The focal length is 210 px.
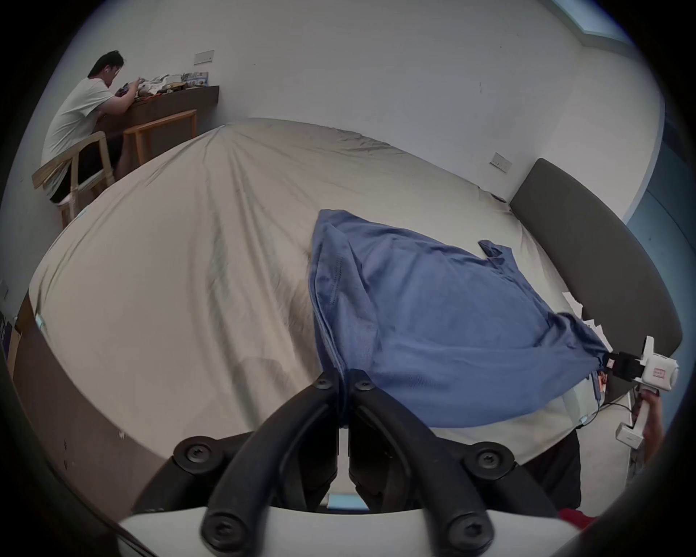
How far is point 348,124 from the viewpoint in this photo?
104.5 centimetres

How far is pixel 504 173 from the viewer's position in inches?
43.03

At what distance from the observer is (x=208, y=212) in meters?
0.324

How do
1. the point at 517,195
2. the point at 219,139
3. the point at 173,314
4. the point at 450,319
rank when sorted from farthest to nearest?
the point at 517,195
the point at 219,139
the point at 450,319
the point at 173,314

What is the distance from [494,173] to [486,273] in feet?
4.140

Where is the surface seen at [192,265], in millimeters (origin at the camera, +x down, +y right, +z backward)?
(-20, -228, -246)

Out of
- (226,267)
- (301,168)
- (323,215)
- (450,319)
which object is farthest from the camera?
(301,168)

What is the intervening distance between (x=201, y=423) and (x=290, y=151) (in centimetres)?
78.0

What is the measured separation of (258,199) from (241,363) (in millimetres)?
333

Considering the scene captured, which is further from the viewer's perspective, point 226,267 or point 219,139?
point 219,139

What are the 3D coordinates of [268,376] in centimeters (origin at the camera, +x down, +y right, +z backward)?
(10.4, -8.5, -19.4)

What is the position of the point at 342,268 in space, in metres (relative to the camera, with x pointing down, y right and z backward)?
(-0.014, -0.007, -0.251)

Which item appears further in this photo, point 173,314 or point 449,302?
point 449,302

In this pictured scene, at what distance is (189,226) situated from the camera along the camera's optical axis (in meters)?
0.290

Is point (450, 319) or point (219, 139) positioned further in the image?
point (219, 139)

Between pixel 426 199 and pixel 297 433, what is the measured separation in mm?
725

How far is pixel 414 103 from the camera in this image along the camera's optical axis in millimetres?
892

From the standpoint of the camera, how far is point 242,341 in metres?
0.209

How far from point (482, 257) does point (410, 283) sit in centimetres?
34.9

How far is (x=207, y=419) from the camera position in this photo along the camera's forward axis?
0.143 meters

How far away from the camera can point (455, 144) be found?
103.9 centimetres

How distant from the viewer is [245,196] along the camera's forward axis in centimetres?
38.3

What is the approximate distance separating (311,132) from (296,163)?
532 millimetres
